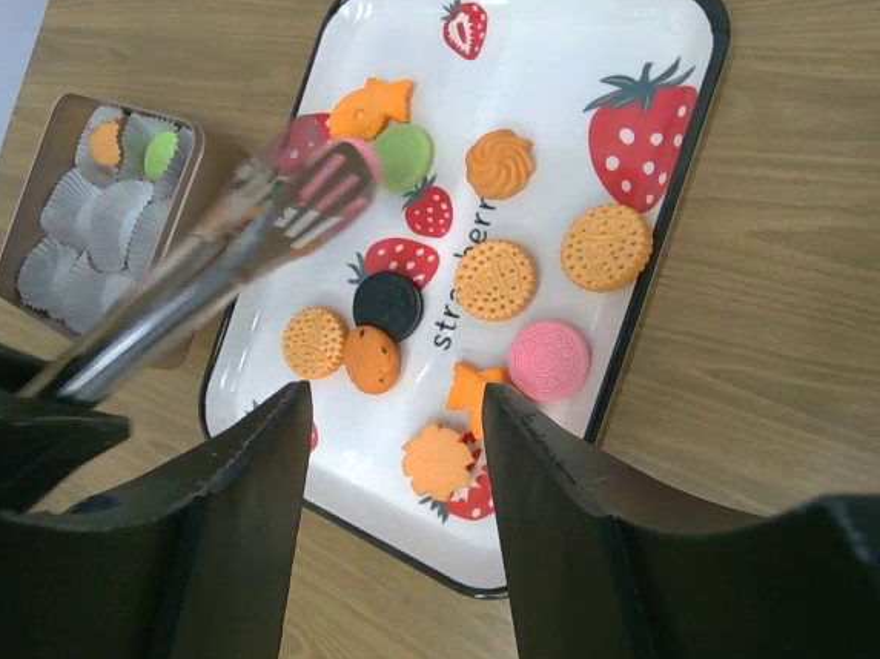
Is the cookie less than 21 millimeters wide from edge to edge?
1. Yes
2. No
2
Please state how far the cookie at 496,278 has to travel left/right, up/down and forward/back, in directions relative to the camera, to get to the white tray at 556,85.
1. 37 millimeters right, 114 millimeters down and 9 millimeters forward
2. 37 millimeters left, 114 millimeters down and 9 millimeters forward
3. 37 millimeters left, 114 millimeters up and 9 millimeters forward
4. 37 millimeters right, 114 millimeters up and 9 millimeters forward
4
